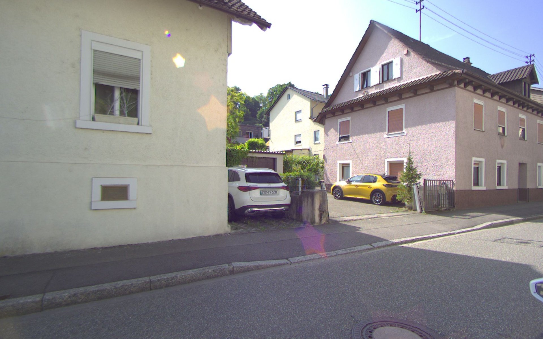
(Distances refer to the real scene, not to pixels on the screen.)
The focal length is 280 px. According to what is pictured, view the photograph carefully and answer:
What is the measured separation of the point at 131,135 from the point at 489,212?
42.1 ft

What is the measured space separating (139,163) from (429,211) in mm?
10451

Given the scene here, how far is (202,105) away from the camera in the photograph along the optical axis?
6627 millimetres

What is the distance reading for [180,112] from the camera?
20.9 feet

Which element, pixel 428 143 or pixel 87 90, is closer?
pixel 87 90

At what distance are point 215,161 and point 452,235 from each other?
21.9 feet

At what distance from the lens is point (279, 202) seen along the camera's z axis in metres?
8.43

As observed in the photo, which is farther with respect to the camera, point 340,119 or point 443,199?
point 340,119

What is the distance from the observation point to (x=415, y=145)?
538 inches

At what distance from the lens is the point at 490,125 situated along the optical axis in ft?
46.5

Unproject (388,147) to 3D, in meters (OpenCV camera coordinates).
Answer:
(6.14, -1.27, 14.92)

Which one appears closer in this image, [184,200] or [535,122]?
[184,200]

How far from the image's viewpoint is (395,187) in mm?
13253

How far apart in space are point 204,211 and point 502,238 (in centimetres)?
748

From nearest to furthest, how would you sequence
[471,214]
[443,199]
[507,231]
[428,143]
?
[507,231]
[471,214]
[443,199]
[428,143]

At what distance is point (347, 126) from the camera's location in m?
17.4

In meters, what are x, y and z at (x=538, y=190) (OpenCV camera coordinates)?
(16.98, 1.16, 17.86)

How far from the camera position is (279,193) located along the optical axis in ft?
27.6

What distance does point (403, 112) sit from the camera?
14238 millimetres

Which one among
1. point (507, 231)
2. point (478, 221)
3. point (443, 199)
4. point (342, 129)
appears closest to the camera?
point (507, 231)

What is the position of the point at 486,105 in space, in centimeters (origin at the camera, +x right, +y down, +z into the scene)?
(1064, -318, 1394)

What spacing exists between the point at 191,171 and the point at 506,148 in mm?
17157

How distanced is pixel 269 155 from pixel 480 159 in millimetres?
10568
